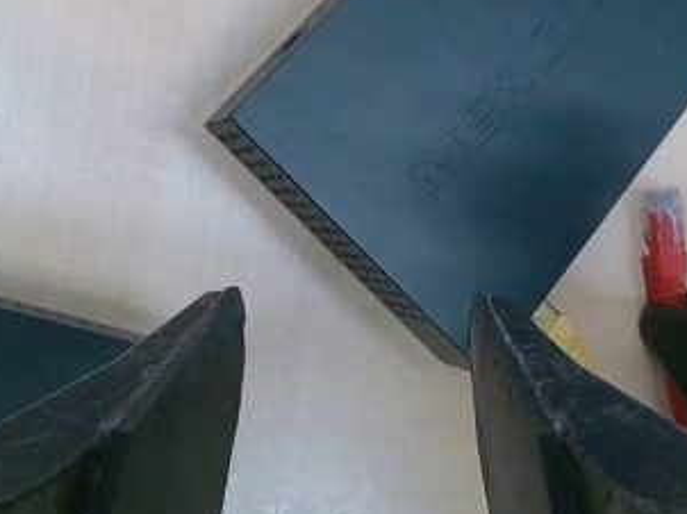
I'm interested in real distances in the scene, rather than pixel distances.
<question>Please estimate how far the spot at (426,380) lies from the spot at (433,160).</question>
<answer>0.069 m</answer>
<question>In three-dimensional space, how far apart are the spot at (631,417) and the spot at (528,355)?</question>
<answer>0.022 m</answer>
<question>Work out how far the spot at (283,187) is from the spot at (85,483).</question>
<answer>0.154 m</answer>
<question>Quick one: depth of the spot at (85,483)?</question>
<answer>0.080 m</answer>
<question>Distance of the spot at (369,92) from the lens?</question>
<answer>0.224 m</answer>
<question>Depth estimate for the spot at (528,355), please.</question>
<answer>0.110 m</answer>
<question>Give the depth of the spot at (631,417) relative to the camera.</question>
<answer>0.090 m</answer>
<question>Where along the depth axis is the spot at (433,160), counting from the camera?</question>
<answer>0.232 m</answer>
